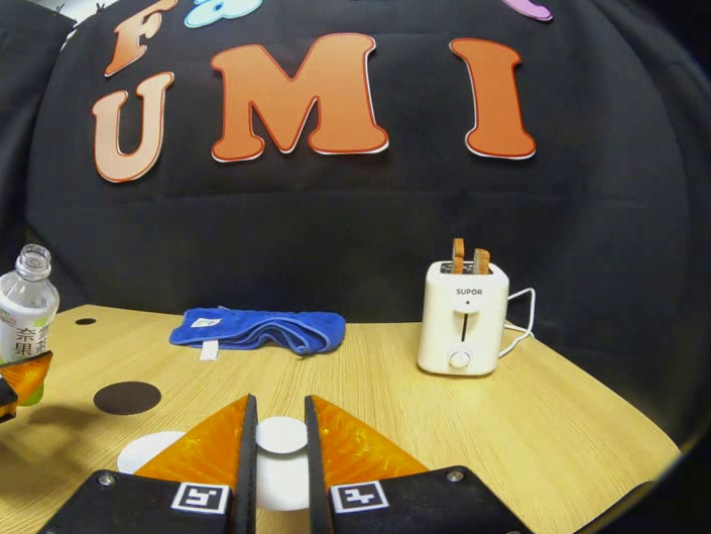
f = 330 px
1. What's the depth to the white toaster at pixel 463,319? Roughly is fine. Say it as you would aloud.
thirty-nine centimetres
2. Is it the white teacup lid at pixel 281,435 or the point at 390,475 that's closer to the camera?
the point at 390,475
3. The blue towel at pixel 258,329 or the point at 81,265: which one is farther away from the camera?
the point at 81,265
4. Camera-wise, the point at 308,77 or the point at 170,276, which is closer?
the point at 308,77
